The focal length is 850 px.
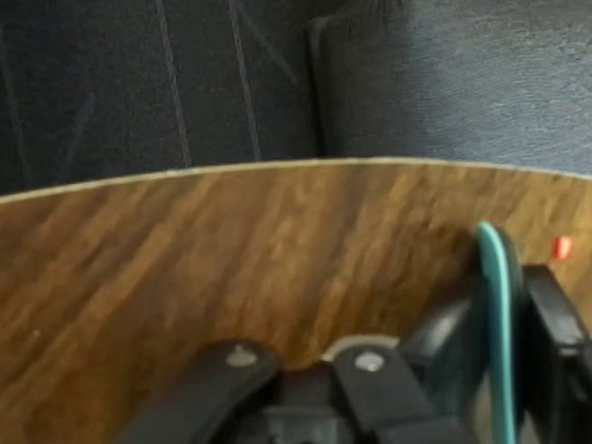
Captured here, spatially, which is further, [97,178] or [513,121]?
[97,178]

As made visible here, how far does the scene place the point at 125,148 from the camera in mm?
1173

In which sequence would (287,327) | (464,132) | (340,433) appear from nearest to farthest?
(340,433) → (287,327) → (464,132)

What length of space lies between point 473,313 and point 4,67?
1.057 m

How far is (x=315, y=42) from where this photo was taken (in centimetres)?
125.0

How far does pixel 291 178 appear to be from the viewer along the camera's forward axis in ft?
0.507

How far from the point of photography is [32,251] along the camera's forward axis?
137mm

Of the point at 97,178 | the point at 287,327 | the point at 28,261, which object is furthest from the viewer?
the point at 97,178

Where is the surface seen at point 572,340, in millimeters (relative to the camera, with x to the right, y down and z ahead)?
(45, 19, 135)

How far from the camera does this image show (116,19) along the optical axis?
3.782 feet

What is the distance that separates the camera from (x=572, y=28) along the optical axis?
3.332ft

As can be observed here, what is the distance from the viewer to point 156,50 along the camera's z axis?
1.178m

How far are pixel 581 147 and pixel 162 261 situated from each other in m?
0.985

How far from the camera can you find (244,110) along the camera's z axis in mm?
1238

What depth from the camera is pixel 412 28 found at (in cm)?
97.6

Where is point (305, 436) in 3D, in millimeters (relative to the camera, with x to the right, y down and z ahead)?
(1, 28, 112)

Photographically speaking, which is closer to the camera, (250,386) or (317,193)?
(250,386)

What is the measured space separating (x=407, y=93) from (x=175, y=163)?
14.35 inches

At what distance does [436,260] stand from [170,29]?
3.513 feet

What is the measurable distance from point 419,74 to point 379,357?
2.959 feet

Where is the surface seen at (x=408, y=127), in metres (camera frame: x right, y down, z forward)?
(0.139, -0.116, 1.033)

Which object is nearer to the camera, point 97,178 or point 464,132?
point 464,132

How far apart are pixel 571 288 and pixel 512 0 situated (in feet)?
2.843
